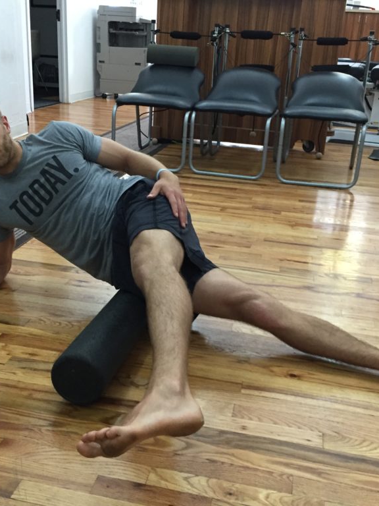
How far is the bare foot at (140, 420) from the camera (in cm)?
123.0
